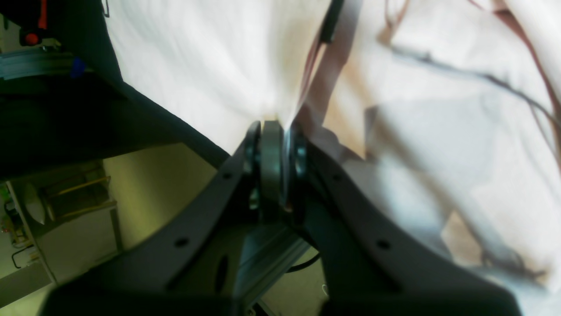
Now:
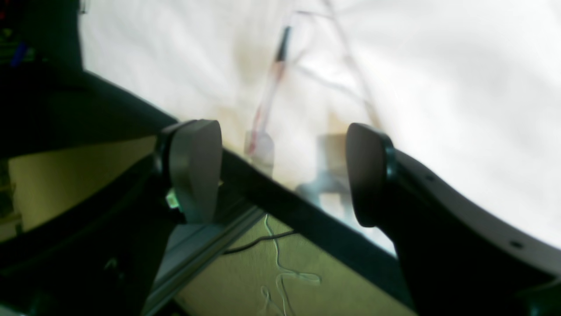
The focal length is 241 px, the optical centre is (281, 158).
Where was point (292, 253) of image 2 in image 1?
hidden
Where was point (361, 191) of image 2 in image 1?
on the gripper
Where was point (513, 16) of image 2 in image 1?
out of view
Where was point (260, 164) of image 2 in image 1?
hidden
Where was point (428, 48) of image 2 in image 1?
out of view
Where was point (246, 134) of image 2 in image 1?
hidden
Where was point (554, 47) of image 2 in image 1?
out of view
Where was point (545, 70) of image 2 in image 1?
out of view
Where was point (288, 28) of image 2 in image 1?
out of view
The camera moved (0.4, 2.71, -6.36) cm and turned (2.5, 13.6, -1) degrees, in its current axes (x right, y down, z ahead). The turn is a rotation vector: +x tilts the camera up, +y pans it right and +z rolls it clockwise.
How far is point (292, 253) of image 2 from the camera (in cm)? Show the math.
In image 1: hidden, so can't triangulate
Estimated depth ~ 107.7 cm
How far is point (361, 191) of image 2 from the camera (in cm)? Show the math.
In image 1: it moves with the camera, so can't triangulate
Estimated depth ~ 9.6 cm
